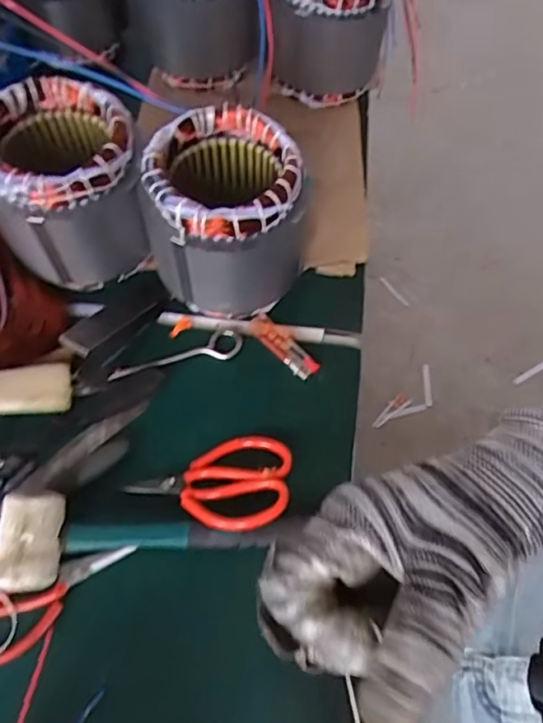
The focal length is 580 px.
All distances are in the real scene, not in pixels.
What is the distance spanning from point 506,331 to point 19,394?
1.247 meters

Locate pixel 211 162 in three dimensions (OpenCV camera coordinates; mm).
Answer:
(-58, -194, 566)

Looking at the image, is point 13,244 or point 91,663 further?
point 13,244

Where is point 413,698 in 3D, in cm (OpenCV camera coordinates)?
(4.2, 9.8, 17.2)

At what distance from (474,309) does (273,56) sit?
0.939 metres

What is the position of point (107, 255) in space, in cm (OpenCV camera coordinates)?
(-17.3, -11.2, 62.5)

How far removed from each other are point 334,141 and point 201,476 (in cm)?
47.5

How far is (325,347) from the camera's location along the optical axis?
608mm

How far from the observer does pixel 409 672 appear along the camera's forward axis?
17.7 cm

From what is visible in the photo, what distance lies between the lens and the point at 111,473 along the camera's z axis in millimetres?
544

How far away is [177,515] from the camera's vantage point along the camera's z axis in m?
0.503

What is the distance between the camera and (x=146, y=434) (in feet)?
1.850

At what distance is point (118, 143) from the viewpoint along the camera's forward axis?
0.526 meters

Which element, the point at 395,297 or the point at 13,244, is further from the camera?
the point at 395,297

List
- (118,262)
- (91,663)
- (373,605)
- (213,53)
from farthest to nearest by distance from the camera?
(213,53), (118,262), (91,663), (373,605)

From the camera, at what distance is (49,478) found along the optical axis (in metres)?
0.551

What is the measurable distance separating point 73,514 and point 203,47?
22.95 inches

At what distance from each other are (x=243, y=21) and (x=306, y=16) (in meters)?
0.086

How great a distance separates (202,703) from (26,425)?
287mm

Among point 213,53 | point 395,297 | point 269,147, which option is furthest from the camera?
point 395,297

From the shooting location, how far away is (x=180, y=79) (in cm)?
77.7

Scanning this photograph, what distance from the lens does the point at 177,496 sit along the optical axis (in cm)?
52.3

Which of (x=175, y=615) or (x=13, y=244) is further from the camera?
(x=13, y=244)
